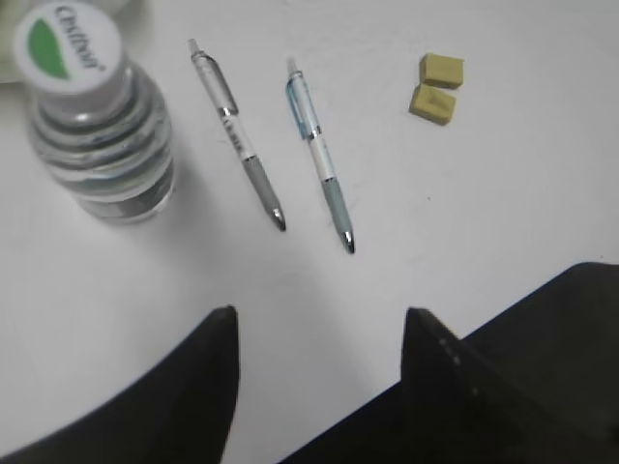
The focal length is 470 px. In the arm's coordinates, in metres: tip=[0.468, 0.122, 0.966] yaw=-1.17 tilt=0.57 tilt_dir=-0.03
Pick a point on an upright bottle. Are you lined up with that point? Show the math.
Upright bottle: at (97, 126)
Spot straight below the gripper: (236, 304)
Offset right in the image ≈ -0.065 m
Offset up in the image ≈ 0.068 m
Image right, in the arm's axes = (cos(yaw), sin(yaw)) = (cos(-1.17), sin(-1.17)) = (0.390, -0.921)
Image up, in the arm's axes = (-sin(yaw), cos(yaw)) = (0.921, 0.390)
Move = offset right * image right + offset up * image up = -0.065 * (0.390, -0.921) + 0.068 * (0.921, 0.390) = (0.037, 0.086) m
Target = tip + move = (0.468, 0.122) + (0.037, 0.086) = (0.505, 0.208) m
Distance to move = sqrt(0.037^2 + 0.086^2) = 0.094 m
Lined up (within 0.02 m)? 0.094 >= 0.02, so no
